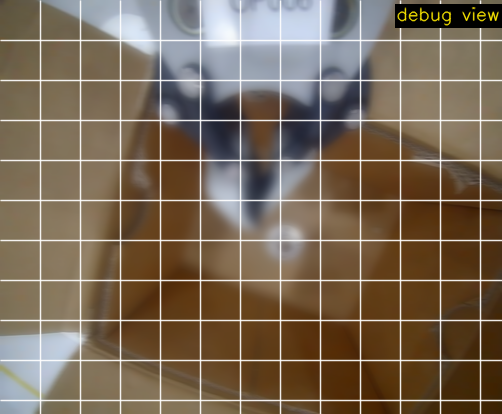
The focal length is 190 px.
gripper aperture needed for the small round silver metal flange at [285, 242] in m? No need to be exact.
0.06 meters

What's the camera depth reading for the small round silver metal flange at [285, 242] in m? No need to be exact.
0.29 meters

